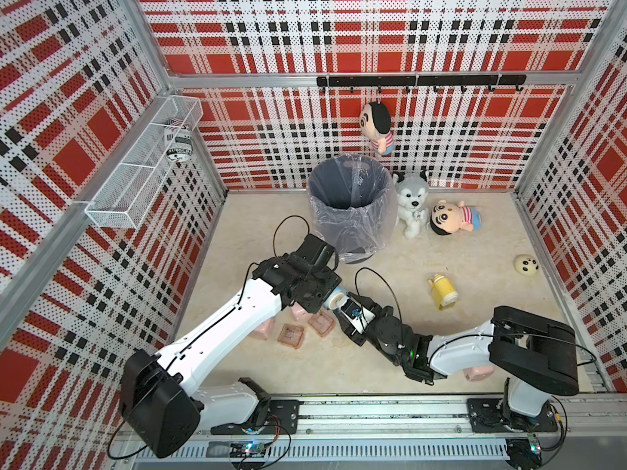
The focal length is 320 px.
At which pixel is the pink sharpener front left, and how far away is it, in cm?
(263, 331), 82.4 cm
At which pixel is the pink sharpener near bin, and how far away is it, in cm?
(301, 315), 86.1 cm
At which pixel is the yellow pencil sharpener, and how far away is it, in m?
(444, 293), 0.885 m
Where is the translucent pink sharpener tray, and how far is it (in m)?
(292, 336), 0.879 m
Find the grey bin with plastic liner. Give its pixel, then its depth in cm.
(352, 198), 99.0 cm
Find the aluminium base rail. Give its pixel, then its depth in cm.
(322, 431), 74.3 cm
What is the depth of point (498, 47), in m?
0.865
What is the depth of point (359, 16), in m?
0.800
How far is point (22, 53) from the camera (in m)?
0.535
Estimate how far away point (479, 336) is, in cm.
52.5
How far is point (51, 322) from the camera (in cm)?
58.1
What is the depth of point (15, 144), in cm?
52.3
